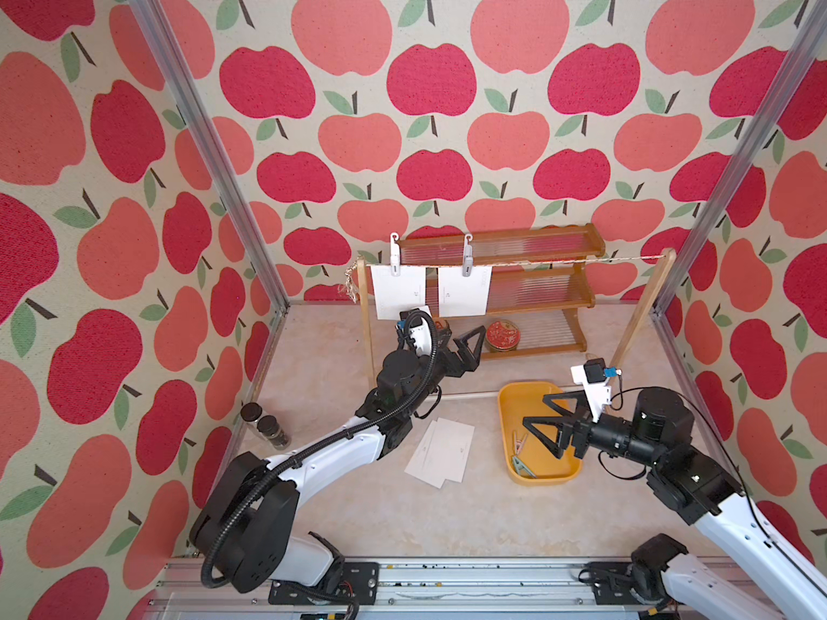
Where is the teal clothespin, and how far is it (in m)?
(518, 465), 0.887 m
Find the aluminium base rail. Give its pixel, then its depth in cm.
(419, 597), 74.2 cm
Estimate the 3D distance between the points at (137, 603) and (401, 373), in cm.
64.9
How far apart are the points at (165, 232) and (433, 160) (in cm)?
58.2
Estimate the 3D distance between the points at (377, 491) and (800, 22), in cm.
123.4
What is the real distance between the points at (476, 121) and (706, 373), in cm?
86.6
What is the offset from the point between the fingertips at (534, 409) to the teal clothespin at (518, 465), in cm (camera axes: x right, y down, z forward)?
0.7, 16.3, 20.2
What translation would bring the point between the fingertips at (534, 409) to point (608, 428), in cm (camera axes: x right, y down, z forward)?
9.4, 1.4, -8.3
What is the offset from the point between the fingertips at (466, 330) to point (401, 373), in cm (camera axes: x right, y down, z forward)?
-10.7, 7.0, -17.6
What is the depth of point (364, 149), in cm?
91.7
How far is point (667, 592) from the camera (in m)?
0.639
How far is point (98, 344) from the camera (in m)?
0.618
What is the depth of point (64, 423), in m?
0.566
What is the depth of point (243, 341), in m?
1.063
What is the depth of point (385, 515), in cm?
83.9
